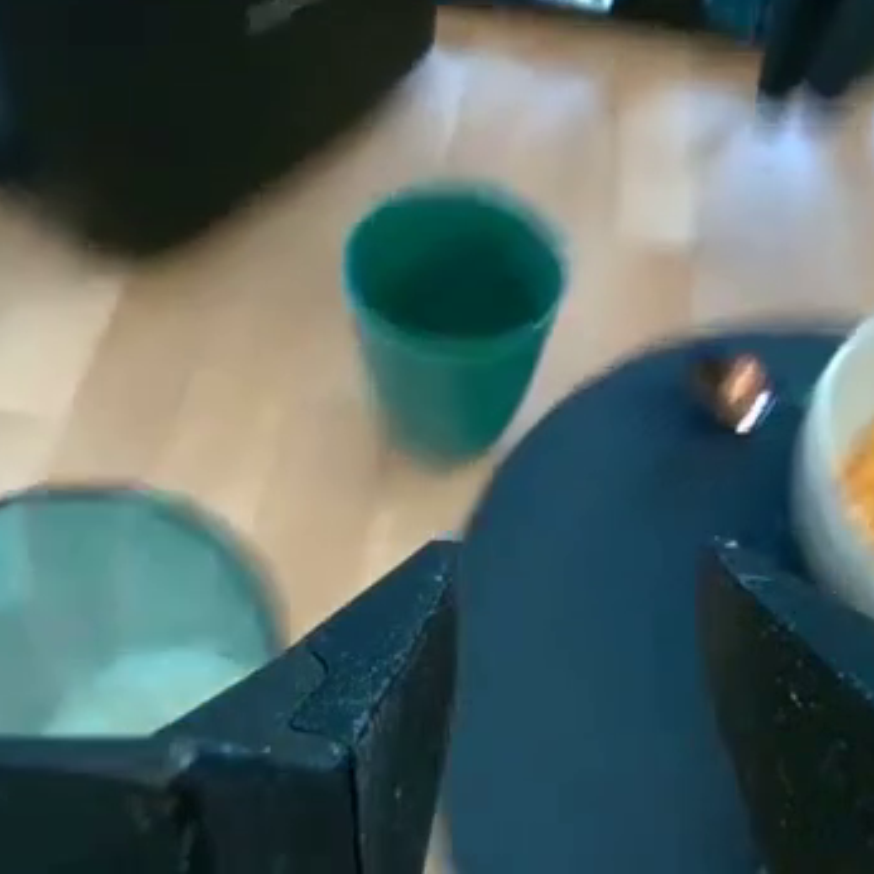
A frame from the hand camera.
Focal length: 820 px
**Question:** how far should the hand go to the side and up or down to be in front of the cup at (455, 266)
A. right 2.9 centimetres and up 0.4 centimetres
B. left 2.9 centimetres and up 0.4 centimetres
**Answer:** B

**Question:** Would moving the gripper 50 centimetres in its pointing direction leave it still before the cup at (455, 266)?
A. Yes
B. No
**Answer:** B

